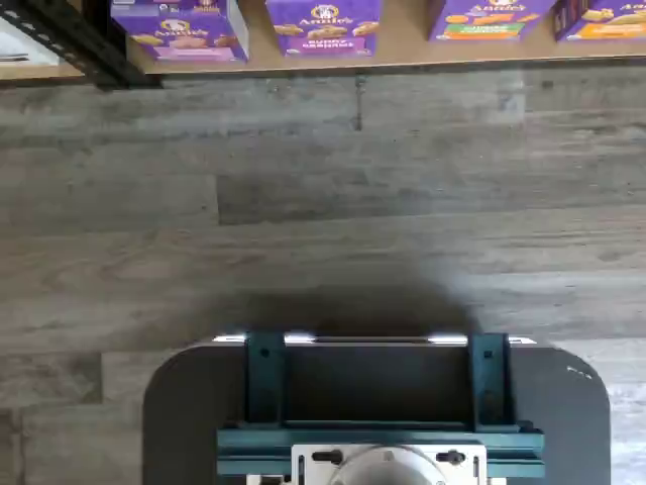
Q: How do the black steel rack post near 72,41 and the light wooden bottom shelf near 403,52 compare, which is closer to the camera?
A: The black steel rack post
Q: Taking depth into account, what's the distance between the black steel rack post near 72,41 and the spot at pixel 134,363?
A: 494 mm
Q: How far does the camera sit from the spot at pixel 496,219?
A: 981 mm
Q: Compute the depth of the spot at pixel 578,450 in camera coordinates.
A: 661 mm
